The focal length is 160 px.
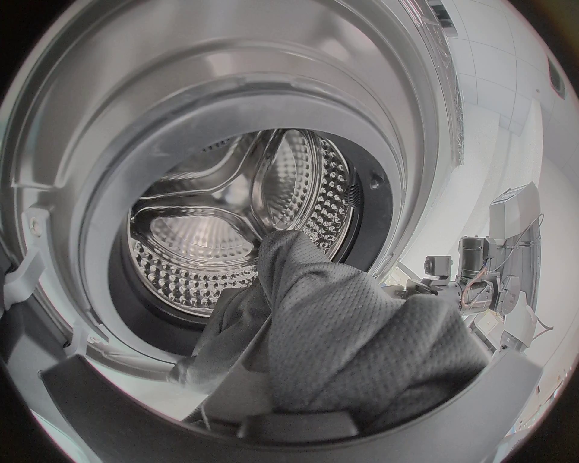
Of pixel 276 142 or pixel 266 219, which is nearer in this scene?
pixel 276 142

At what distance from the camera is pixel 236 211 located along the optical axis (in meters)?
0.38

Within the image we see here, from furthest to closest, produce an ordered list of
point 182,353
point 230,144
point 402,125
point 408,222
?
point 230,144, point 408,222, point 182,353, point 402,125

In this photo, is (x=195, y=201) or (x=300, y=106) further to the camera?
(x=195, y=201)

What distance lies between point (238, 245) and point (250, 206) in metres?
0.13

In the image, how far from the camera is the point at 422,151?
0.392 feet

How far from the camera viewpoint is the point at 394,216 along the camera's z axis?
0.15 meters

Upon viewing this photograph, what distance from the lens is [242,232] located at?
0.42m

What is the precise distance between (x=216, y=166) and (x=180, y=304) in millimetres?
262

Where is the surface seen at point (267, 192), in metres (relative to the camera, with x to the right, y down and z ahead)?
(-0.055, -0.096, 0.386)

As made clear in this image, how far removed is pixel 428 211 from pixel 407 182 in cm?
13.3

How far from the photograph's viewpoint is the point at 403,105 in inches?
3.10

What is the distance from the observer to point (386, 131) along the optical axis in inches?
3.22

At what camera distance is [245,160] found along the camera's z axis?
0.31 metres

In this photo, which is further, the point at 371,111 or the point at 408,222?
the point at 408,222

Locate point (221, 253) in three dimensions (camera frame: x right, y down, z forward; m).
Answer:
(-0.194, 0.065, 0.426)

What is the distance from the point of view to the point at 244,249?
46.5cm

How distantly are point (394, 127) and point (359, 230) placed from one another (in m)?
0.16

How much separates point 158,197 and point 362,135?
14.99 inches

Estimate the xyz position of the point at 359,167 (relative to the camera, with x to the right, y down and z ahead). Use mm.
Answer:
(66, -60, 135)

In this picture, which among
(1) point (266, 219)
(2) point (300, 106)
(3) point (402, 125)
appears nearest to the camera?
(2) point (300, 106)

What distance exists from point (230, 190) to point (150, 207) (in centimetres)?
19.1

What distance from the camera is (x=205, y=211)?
1.129 feet
